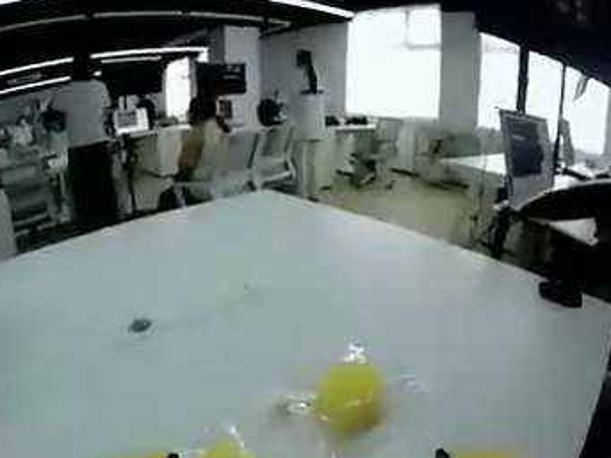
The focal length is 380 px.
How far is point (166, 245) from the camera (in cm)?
88.7
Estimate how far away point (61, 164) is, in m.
2.709
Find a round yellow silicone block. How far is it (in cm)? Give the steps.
Pixel: (350, 391)
Edges: (316, 398), (383, 398)
Span in pixels = 383 - 316 = 67 px
Actual span ~ 7.4 cm
Depth = focal length * actual span / span in pixels = 380 * 7.4 / 67 = 42.0 cm
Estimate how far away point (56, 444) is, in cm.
33.4
